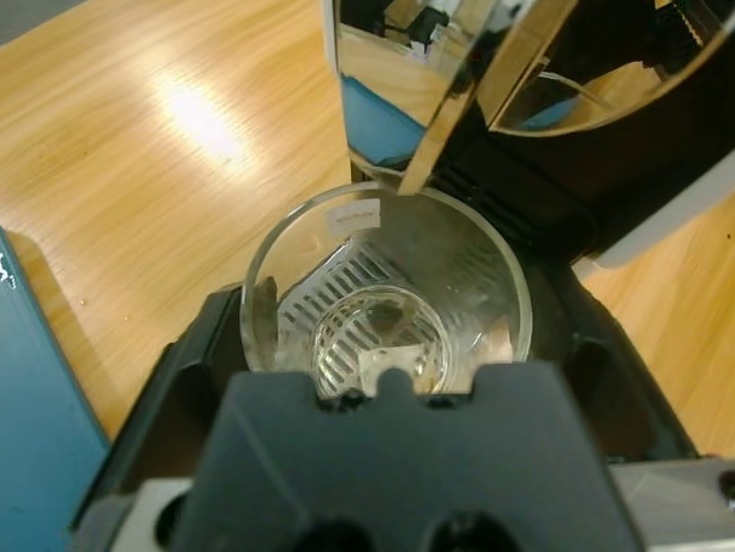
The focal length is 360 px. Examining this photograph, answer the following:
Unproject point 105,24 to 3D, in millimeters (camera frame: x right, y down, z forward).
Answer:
(-205, -196, 295)

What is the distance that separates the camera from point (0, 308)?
0.640 ft

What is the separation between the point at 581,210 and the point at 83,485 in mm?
224

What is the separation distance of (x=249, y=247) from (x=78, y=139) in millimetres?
144

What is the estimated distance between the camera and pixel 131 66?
0.906 feet

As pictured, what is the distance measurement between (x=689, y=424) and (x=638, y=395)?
176mm

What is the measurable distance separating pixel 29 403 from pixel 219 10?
0.31 meters

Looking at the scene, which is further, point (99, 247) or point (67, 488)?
point (99, 247)

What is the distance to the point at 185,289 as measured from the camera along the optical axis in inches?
8.06

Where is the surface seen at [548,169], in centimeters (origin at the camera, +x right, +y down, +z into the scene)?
(4.0, -2.3, 7.9)

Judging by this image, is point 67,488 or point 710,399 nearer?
point 67,488

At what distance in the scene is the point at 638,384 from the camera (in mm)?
66

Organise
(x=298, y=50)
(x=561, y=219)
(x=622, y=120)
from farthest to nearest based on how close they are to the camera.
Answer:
(x=298, y=50), (x=561, y=219), (x=622, y=120)

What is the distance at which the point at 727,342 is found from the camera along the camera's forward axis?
19.9 centimetres

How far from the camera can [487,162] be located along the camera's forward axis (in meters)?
0.09

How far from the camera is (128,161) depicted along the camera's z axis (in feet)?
0.79

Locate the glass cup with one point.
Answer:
(385,300)

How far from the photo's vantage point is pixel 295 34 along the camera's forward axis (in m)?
0.30
